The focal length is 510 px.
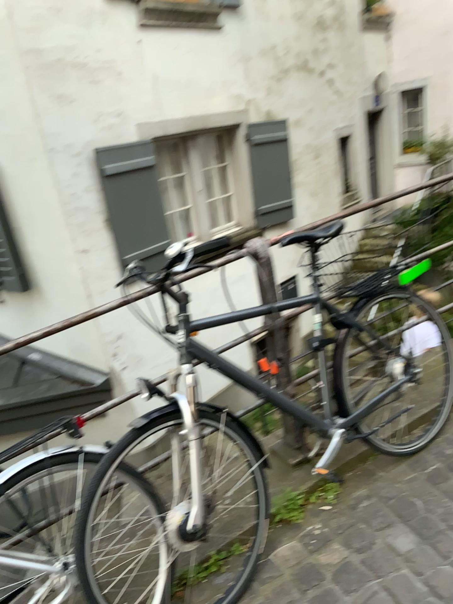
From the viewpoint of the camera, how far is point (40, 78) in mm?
3842

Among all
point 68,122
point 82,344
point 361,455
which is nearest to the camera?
point 361,455

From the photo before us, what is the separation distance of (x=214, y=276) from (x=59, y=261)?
2.98m

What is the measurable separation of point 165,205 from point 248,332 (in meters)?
3.35

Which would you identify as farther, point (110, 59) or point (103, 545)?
point (110, 59)

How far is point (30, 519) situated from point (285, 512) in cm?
92

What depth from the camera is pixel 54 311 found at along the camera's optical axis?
15.5 ft

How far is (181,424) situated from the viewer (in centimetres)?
157

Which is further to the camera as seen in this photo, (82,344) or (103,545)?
(82,344)

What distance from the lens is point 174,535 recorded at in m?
1.67

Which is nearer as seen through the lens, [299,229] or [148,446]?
[148,446]

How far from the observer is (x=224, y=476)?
209 centimetres

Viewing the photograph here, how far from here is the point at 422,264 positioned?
182 cm

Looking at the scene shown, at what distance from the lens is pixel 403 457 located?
2.09 meters

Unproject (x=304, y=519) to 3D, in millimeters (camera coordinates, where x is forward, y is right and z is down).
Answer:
(1890, 288, 818)

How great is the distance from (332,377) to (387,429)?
49 centimetres

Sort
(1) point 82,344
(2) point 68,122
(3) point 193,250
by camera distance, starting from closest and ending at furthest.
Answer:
(3) point 193,250 → (2) point 68,122 → (1) point 82,344

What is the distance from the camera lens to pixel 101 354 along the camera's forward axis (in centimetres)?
462

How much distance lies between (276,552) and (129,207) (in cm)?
345

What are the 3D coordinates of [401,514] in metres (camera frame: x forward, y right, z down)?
(1.84, 0.63, 0.78)

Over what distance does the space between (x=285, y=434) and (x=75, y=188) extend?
9.66 ft

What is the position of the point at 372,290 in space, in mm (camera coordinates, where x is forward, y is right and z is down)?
(2041, 587, -40)

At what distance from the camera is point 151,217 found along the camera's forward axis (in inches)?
188
